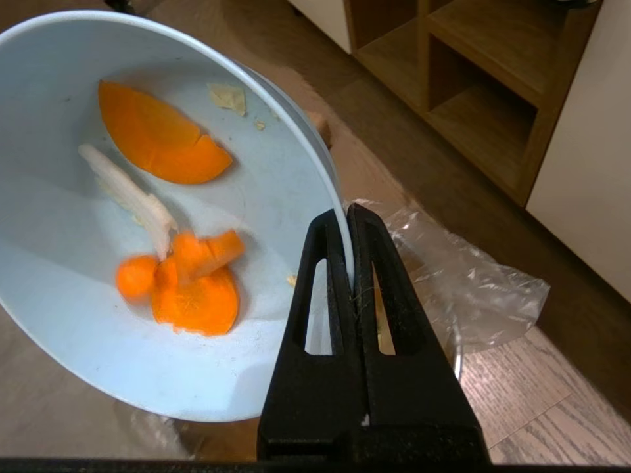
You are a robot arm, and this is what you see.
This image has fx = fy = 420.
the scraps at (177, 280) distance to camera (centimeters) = 15.3
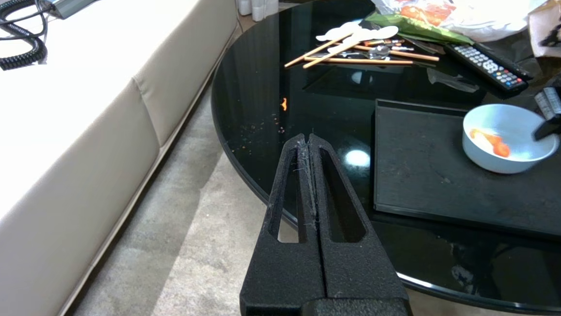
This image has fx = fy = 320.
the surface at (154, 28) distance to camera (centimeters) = 92.5
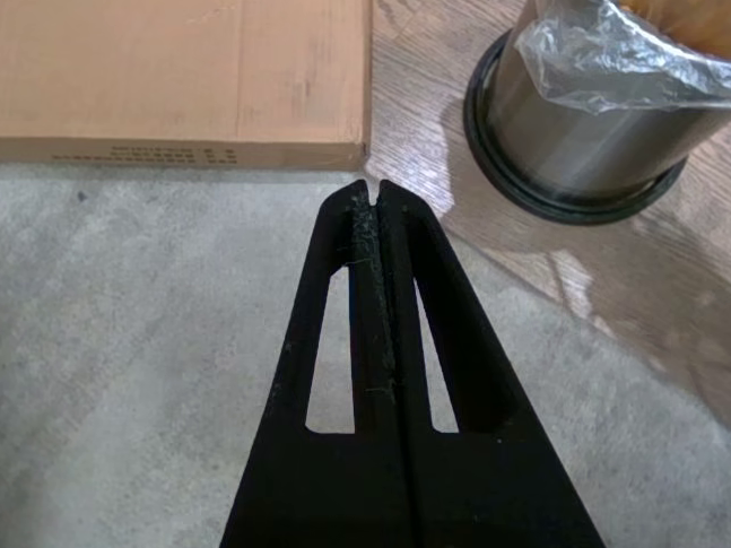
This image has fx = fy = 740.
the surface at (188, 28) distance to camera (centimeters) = 71.2
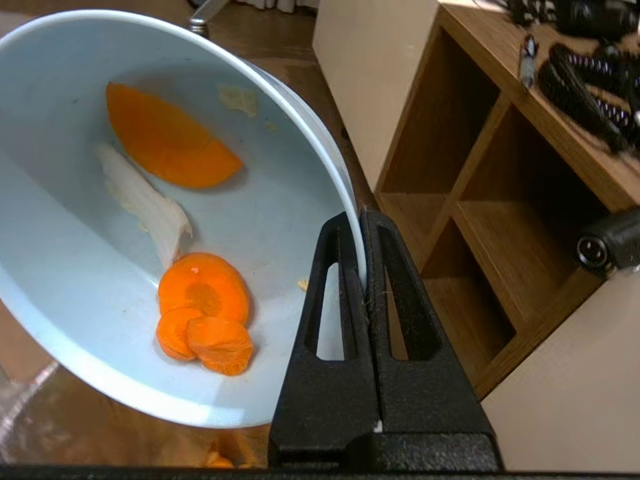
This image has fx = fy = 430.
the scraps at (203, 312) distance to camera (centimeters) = 15.5
